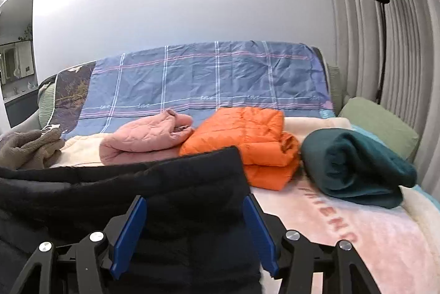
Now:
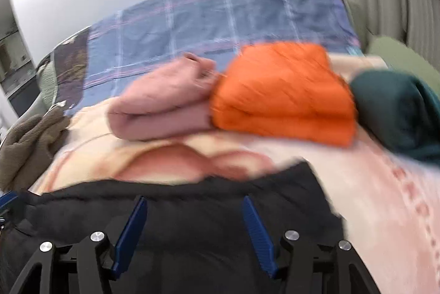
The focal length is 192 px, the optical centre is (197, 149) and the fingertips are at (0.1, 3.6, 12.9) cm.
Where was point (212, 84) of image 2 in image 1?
[182, 136]
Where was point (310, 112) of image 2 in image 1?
[249, 163]
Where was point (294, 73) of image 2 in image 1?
[242, 134]
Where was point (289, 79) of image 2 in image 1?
[237, 138]
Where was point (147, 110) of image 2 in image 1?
[131, 149]
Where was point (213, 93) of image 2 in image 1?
[182, 143]
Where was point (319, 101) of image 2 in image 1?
[256, 155]
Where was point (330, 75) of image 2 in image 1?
[273, 135]
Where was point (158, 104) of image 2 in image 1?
[140, 146]
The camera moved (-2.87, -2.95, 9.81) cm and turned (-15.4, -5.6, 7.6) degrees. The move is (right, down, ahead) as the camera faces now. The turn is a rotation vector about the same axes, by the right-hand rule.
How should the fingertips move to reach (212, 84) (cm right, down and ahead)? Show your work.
Same point in image 1: (182, 136)
Lens distortion: small
Without the rotation = (182, 136) rotated by (15.4, 5.6, -7.6) degrees = (195, 83)
Shift in x = 195 − 212 = -17 px
Pixels from centre = 195 − 197 = -2 px
Depth = (focal length × move right − pixels from centre × move ahead) ÷ shift = (192 × (-2.87) − (-2) × 9.81) ÷ (-17) = (-551.04 − (-19.62)) ÷ (-17) = -531.42 ÷ (-17) = 31.3 cm
Right of the camera ≈ 2.5 cm
Down from the camera ≈ -11.0 cm
From the fingertips = (right, down, depth) − fingertips = (2.5, -11.0, 31.3) − (0.1, 3.6, 12.9) = (2.4, -14.6, 18.4) cm
Between the fingers? no
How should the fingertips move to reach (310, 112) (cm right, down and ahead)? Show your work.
Same point in image 1: (249, 163)
Lens distortion: too large to triangulate
Depth ≈ 22.8 cm
Right of the camera ≈ 15.6 cm
Down from the camera ≈ -5.1 cm
From the fingertips = (right, down, depth) − fingertips = (15.6, -5.1, 22.8) − (0.1, 3.6, 12.9) = (15.5, -8.7, 9.9) cm
Between the fingers? no
